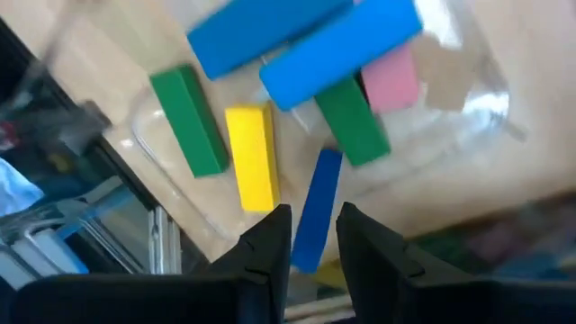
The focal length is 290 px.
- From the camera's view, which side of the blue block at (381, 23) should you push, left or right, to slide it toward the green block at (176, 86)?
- right
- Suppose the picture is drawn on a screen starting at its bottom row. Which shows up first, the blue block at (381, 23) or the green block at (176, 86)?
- the green block
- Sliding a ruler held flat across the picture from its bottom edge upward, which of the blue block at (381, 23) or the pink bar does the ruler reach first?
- the pink bar
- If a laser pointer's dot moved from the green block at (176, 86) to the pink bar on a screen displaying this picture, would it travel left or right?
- right
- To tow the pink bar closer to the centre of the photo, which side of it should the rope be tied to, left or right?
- left
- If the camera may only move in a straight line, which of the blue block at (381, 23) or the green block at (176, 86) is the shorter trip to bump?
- the blue block
